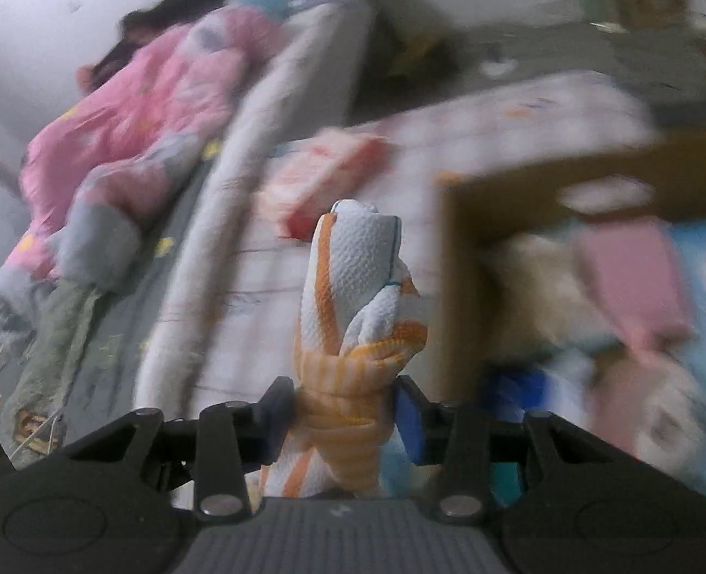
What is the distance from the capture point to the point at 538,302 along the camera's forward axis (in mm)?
314

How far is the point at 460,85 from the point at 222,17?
85.9 cm

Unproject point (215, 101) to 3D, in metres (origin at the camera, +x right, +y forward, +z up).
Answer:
(-0.345, 0.911, 0.471)

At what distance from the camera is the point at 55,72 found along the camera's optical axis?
2001 mm

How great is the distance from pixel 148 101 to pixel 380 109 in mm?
755

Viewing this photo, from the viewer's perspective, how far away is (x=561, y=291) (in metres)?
0.304

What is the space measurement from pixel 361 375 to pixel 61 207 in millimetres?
1190

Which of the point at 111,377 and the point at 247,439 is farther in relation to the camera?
the point at 111,377

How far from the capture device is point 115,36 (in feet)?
5.864

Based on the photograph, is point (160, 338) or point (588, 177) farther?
point (160, 338)

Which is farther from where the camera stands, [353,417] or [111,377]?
[111,377]

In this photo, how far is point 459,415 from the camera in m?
0.090

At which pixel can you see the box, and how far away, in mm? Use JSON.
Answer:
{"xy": [580, 242], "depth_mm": 315}

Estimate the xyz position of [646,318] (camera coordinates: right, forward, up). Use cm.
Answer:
(23.2, 25.9, -2.4)

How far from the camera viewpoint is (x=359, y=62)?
124.2 cm

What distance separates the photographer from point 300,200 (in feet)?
1.751

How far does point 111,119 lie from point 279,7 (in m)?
0.714

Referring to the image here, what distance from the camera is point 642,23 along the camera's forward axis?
0.985 metres
